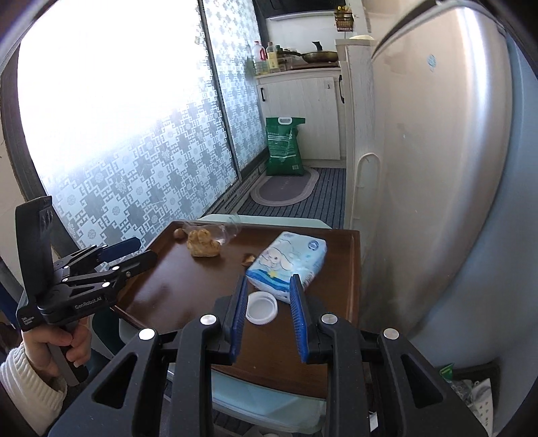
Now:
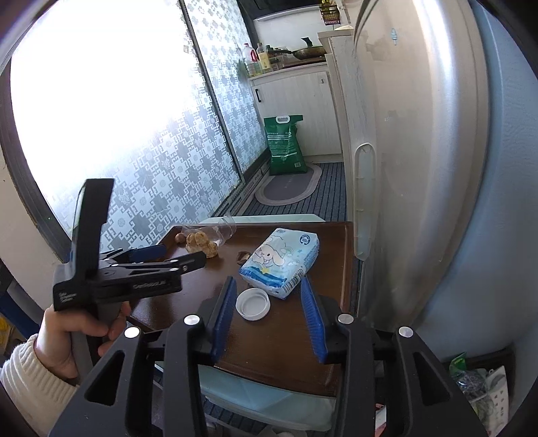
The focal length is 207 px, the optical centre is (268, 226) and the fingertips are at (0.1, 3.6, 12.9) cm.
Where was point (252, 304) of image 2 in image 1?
[258, 308]
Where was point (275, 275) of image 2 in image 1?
[283, 280]
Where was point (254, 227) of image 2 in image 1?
[260, 229]
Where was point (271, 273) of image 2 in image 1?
[279, 277]
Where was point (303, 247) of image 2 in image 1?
[311, 253]
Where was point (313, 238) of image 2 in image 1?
[322, 244]
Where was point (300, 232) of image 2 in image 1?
[308, 237]
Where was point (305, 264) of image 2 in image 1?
[314, 269]
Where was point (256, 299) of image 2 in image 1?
[262, 302]
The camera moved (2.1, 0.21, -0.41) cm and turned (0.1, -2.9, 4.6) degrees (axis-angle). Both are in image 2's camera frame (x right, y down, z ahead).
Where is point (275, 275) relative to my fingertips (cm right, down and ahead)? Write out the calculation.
Match in image 1: (283, 280)
Lens distortion: small
Without the rotation = (283, 280) rotated by (-0.1, 2.9, -4.6) degrees = (298, 279)
Parallax in x = 298 - 275 = 23 px
Pixels from centre = 298 - 268 = 30 px
Depth = (focal length · move right - pixels from centre · move ahead) / parallax = (207 · 2.1 - 30 · (-0.41)) / 23 = (434.7 - (-12.3)) / 23 = 447 / 23 = 19.4 cm
Right of the camera = (x - centre x) · depth / focal length = (275 - 268) · 19.4 / 207 = 0.7 cm
Down from the camera = (y - centre y) · depth / focal length = (275 - 226) · 19.4 / 207 = 4.6 cm
Offset = (right, down, depth) - fingertips = (0.7, 4.6, 19.4) - (0.1, 3.6, 12.9) = (0.6, 1.0, 6.5) cm
Would the fingertips close on that exact spot? no
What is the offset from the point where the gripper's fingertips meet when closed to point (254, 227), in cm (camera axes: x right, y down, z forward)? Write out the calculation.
Match in image 1: (260, 229)
Lens distortion: small
Without the rotation = (260, 229) rotated by (-0.1, 2.9, -4.6) degrees = (271, 230)
Parallax in x = 271 - 254 = 17 px
Pixels from centre = 271 - 268 = 3 px
Depth = (focal length · move right - pixels from centre · move ahead) / parallax = (207 · 2.1 - 3 · (-0.41)) / 17 = (434.7 - (-1.23)) / 17 = 435.93 / 17 = 25.6 cm
Right of the camera = (x - centre x) · depth / focal length = (254 - 268) · 25.6 / 207 = -1.7 cm
Down from the camera = (y - centre y) · depth / focal length = (227 - 226) · 25.6 / 207 = 0.1 cm
Offset = (right, down, depth) - fingertips = (-1.7, 0.1, 25.6) - (0.1, 3.6, 12.9) = (-1.8, -3.5, 12.7) cm
Would the fingertips close on that exact spot? no
